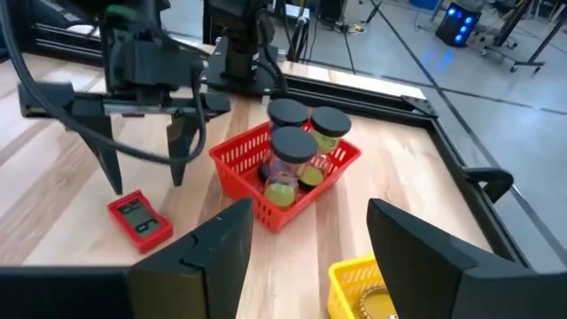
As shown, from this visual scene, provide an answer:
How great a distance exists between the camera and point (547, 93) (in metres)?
3.590

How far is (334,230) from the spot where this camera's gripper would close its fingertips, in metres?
0.238

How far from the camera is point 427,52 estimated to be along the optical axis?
3.886 m

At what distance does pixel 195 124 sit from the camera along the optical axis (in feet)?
0.999

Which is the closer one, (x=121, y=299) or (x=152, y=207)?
(x=121, y=299)

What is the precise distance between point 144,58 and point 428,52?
4.428 m

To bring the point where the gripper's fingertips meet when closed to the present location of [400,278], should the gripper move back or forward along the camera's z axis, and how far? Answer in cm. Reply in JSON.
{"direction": "back", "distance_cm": 2.7}

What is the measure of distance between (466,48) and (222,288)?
5492mm

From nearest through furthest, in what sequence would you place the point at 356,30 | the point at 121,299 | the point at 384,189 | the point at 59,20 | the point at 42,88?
1. the point at 121,299
2. the point at 42,88
3. the point at 384,189
4. the point at 59,20
5. the point at 356,30

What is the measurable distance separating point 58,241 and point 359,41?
13.025 feet

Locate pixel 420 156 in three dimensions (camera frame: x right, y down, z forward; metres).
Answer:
(0.227, -0.008, 0.478)

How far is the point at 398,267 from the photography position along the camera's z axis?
0.271ft

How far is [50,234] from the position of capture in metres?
0.268

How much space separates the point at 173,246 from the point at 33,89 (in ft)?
0.718

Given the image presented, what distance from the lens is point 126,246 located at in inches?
10.75

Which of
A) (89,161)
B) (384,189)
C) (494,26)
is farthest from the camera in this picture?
(494,26)

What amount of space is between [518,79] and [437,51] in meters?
1.085

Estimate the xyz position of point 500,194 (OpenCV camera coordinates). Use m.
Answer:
(0.326, 0.050, 0.430)

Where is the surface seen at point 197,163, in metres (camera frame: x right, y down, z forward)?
(-0.111, 0.003, 0.371)

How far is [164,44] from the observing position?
24.7 centimetres

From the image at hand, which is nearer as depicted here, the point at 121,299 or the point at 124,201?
the point at 121,299

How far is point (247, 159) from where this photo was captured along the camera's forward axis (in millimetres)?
361

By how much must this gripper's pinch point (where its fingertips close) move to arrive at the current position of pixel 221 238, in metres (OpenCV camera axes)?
(-0.026, 0.001, -0.037)

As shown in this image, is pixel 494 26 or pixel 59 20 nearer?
pixel 59 20

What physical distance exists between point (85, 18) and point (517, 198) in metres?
2.475

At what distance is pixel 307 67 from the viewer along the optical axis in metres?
0.644

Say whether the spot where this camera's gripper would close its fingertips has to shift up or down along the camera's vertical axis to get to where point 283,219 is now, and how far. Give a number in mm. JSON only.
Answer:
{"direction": "down", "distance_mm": 38}
